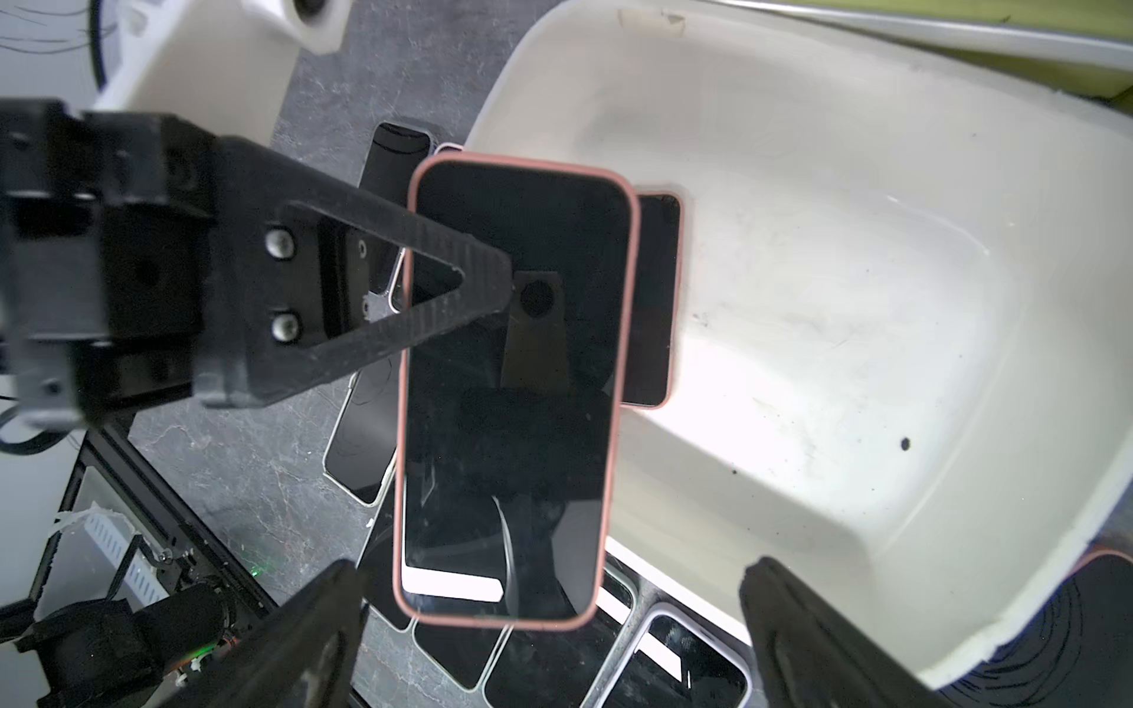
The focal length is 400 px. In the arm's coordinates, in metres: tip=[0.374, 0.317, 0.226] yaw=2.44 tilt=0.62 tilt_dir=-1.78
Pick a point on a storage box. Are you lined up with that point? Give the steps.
Storage box: at (858, 319)
Where the gripper would land, going straight down: (608, 505)
Offset right in the image ≈ 0.136 m
Offset up in the image ≈ 0.086 m
Image right, in the arm's axes = (cos(yaw), sin(yaw)) = (cos(2.44), sin(2.44)) = (-0.764, 0.645)
Image up, in the arm's axes = (-sin(yaw), cos(yaw)) = (-0.645, -0.764)
Move = offset right * image right + offset up * image up = 0.136 * (-0.764, 0.645) + 0.086 * (-0.645, -0.764) = (-0.159, 0.022) m
Target = tip + move = (0.374, 0.317) + (-0.159, 0.022) = (0.215, 0.339) m
Length of the move = sqrt((-0.159)^2 + 0.022^2) = 0.161 m
Lined up (within 0.02 m)? 0.161 >= 0.02, so no
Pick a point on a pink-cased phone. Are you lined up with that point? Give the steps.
Pink-cased phone: at (516, 429)
Where the gripper would land, going straight down: (608, 505)
Offset right in the image ≈ -0.033 m
Offset up in the image ≈ 0.027 m
Image right, in the arm's axes = (cos(yaw), sin(yaw)) = (cos(2.44), sin(2.44)) = (-0.764, 0.645)
Image up, in the arm's axes = (-sin(yaw), cos(yaw)) = (-0.645, -0.764)
Move = offset right * image right + offset up * image up = -0.033 * (-0.764, 0.645) + 0.027 * (-0.645, -0.764) = (0.008, -0.042) m
Target = tip + move = (0.374, 0.317) + (0.008, -0.042) = (0.382, 0.275) m
Length of the move = sqrt(0.008^2 + (-0.042)^2) = 0.043 m
Lined up (within 0.02 m)? 0.043 >= 0.02, so no
